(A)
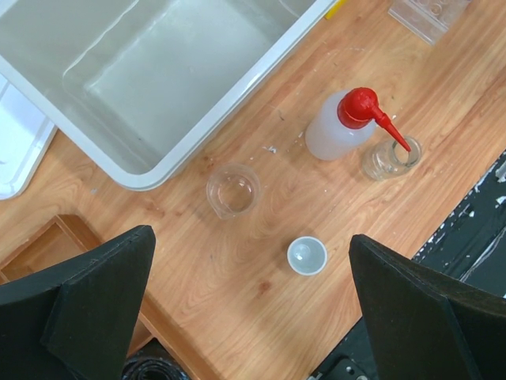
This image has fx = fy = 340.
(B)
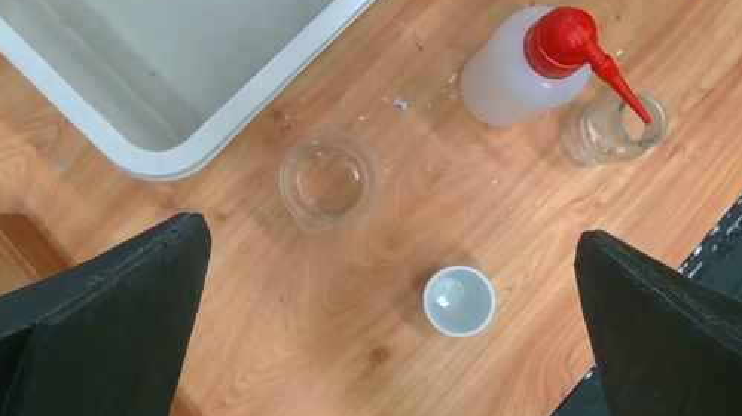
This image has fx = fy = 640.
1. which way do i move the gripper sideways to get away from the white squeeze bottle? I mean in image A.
left
